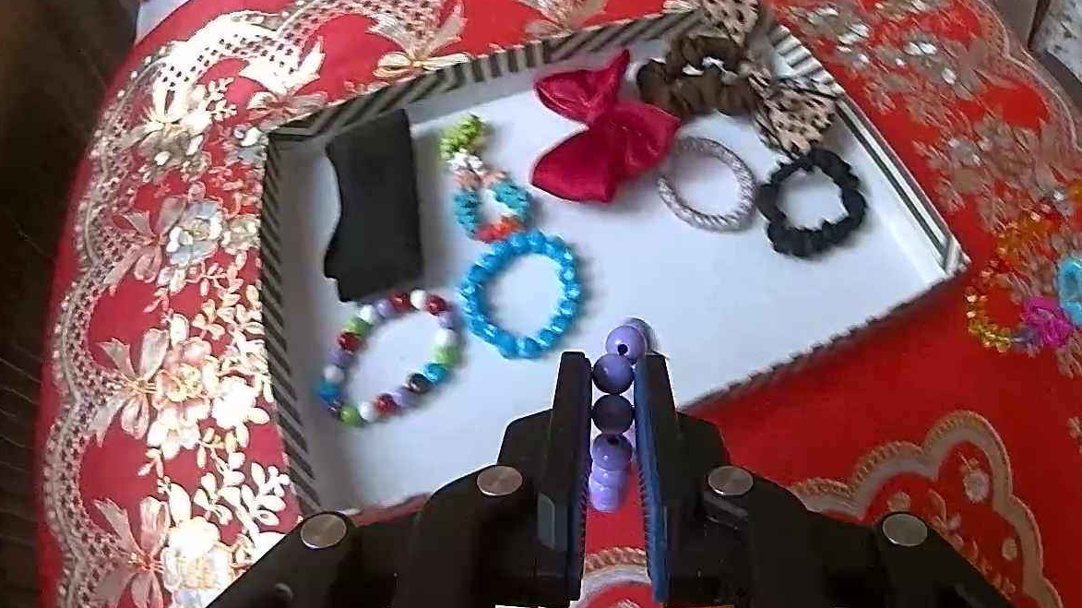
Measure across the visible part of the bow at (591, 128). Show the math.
Physical size ≈ 7.0 cm
Edge pixels: (530, 175), (632, 98)
Size in pixels = sqrt((632 - 530)^2 + (175 - 98)^2) = 128 px
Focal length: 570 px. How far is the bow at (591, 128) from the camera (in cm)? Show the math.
Distance from the camera = focal length * physical size / size in pixels = 570 * 7.0 / 128 = 31.2 cm
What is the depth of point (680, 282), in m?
0.281
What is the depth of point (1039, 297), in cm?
27.6
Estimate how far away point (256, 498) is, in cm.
21.7
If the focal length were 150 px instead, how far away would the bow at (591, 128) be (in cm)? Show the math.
Distance from the camera = focal length * physical size / size in pixels = 150 * 7.0 / 128 = 8.2 cm
